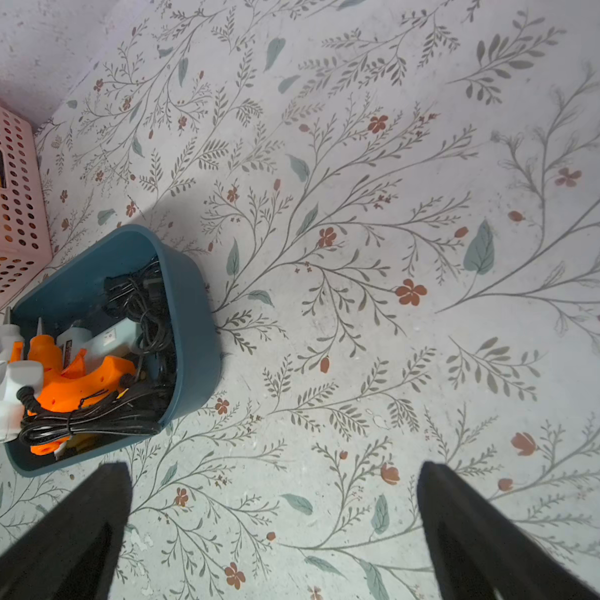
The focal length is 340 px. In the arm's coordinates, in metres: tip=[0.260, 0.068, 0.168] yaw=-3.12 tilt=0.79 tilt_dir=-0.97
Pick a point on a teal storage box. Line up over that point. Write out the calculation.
Teal storage box: pixel (68, 298)
Going straight down, the gripper lands at: (386, 410)
Gap right in the image: about -0.324 m
Gap up in the image: about 0.090 m
Image right, in the arm's axes = (cos(yaw), sin(yaw)) = (cos(-3.12), sin(-3.12)) = (-1.000, -0.022)
Image up, in the arm's axes = (-sin(yaw), cos(yaw)) = (0.022, -1.000)
Move = gap right * image right + gap up * image up = -0.324 * (-1.000, -0.022) + 0.090 * (0.022, -1.000) = (0.326, -0.083) m
Target = tip + move = (0.260, 0.068) + (0.326, -0.083) = (0.586, -0.015) m
Distance to move = sqrt(0.326^2 + (-0.083)^2) = 0.336 m
Lined up already (within 0.02 m)? 0.336 >= 0.02, so no
